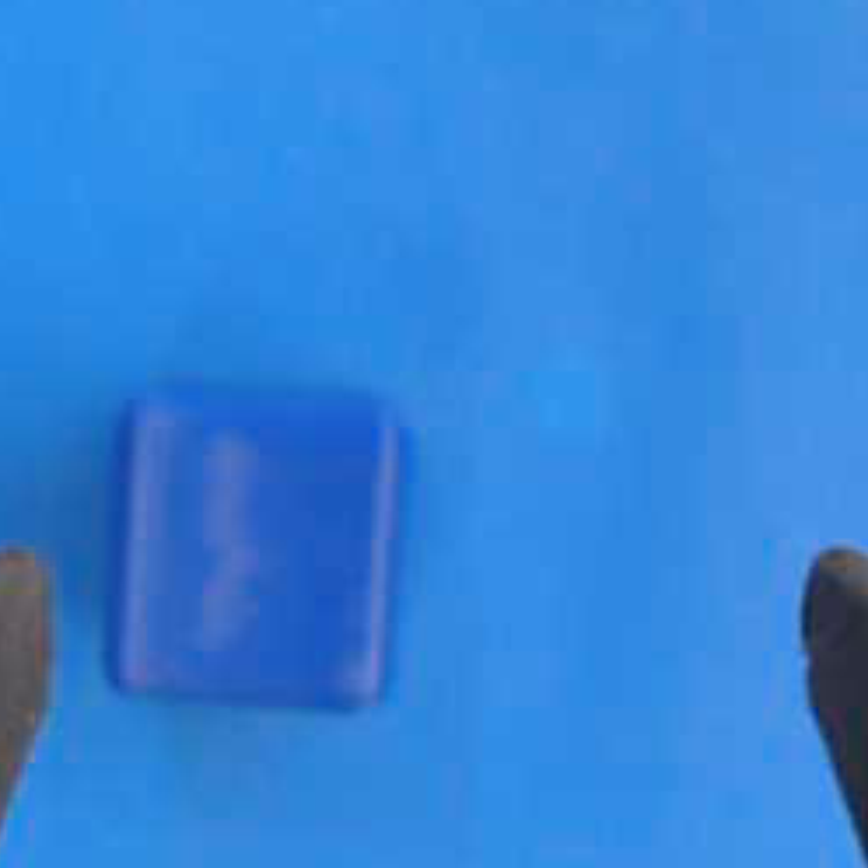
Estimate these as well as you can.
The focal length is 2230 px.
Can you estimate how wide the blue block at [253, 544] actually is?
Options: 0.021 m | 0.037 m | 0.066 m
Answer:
0.037 m
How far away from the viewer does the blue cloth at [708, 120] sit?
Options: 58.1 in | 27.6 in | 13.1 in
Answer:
13.1 in
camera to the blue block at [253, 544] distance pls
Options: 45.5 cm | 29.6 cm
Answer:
29.6 cm
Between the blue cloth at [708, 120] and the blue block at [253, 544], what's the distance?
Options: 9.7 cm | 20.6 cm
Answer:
9.7 cm
